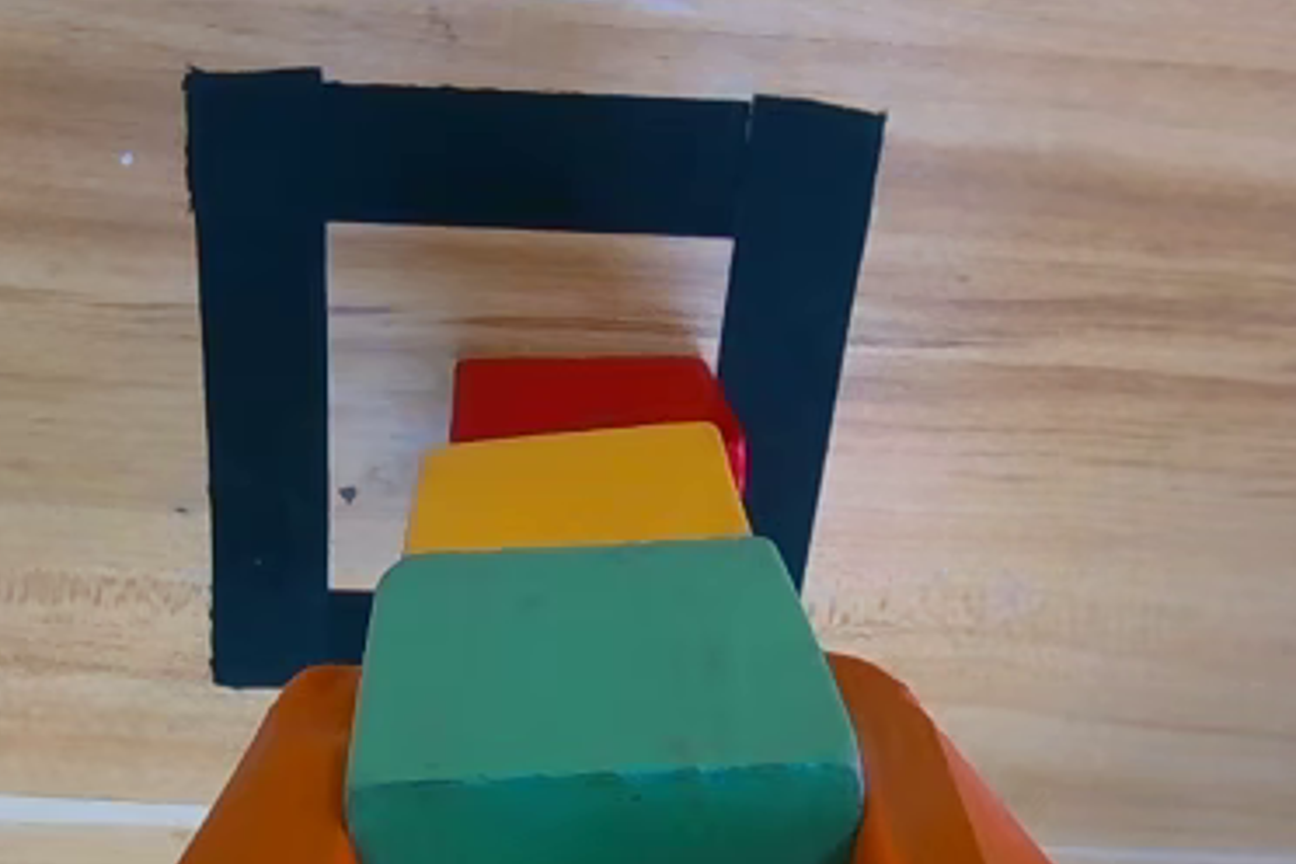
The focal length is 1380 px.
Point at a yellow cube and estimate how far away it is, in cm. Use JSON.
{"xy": [635, 482], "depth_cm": 16.0}
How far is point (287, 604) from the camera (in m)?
0.239
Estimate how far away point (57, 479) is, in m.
0.228
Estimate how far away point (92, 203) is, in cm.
20.7
